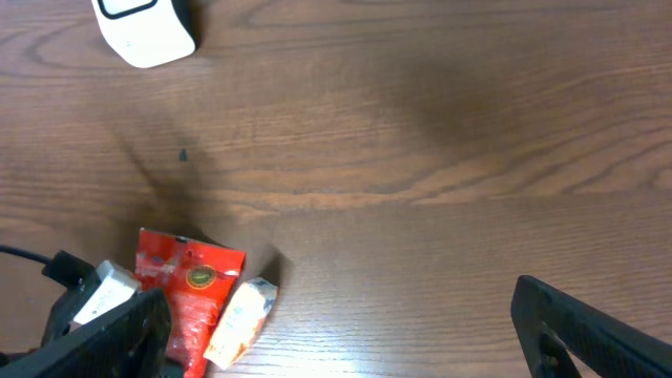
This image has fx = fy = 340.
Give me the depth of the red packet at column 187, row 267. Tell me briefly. The red packet sits 34.8 cm from the camera.
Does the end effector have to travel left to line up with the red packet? Yes.
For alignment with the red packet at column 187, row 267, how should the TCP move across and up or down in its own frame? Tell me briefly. It's 15.0 cm to the left and 14.7 cm down.
